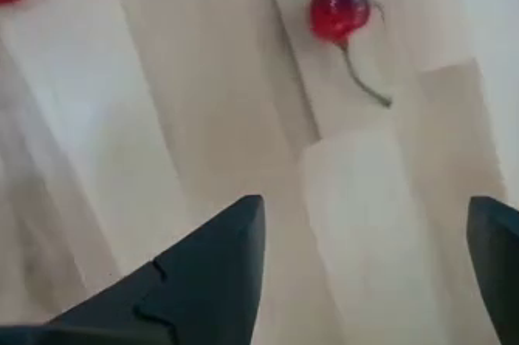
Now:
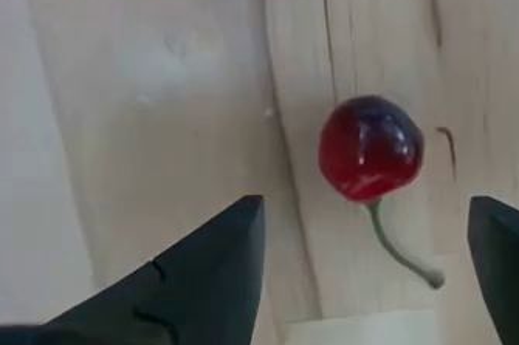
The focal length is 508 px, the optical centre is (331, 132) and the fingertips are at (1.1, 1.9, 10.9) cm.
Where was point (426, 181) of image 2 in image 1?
[370, 37]
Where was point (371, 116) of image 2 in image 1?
out of view
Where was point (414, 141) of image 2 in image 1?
[364, 1]
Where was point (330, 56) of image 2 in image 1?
out of view
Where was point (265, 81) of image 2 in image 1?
out of view
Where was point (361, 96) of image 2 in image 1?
out of view
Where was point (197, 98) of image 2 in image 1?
[222, 1]
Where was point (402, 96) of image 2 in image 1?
out of view
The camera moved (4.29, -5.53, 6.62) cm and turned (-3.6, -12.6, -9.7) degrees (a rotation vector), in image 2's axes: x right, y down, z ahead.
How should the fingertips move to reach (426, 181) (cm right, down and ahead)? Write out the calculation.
Same point in image 1: (370, 37)
Lens distortion: small
With the camera's turn undone = (370, 37) rotated by (3.6, 12.6, 9.7) degrees = (507, 17)
Parallax in y = 17 - 181 = -164 px
Pixels from centre = 17 - 132 = -115 px
Depth = (focal length * move down - pixels from centre * move ahead) / parallax = (508 * (-5.53) - (-115) * 6.62) / (-164) = (-2809.24 - (-761.3)) / (-164) = -2047.94 / (-164) = 12.5 cm
Right of the camera = (x - centre x) * depth / focal length = (426 - 331) * 12.5 / 508 = 2.3 cm
Down from the camera = (y - centre y) * depth / focal length = (181 - 132) * 12.5 / 508 = 1.2 cm
Offset = (right, down, depth) - fingertips = (2.3, 1.2, 12.5) - (1.1, 1.9, 10.9) = (1.2, -0.7, 1.6) cm
Between the fingers? no
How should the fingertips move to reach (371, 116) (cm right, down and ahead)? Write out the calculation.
Same point in image 1: out of view, so can't triangulate
Estimated depth: about 10.7 cm
Right of the camera = (x - centre x) * depth / focal length = (371 - 331) * 10.7 / 508 = 0.8 cm
Down from the camera = (y - centre y) * depth / focal length = (116 - 132) * 10.7 / 508 = -0.3 cm
Offset = (right, down, depth) - fingertips = (0.8, -0.3, 10.7) - (1.1, 1.9, 10.9) = (-0.3, -2.2, -0.2) cm
Between the fingers? no
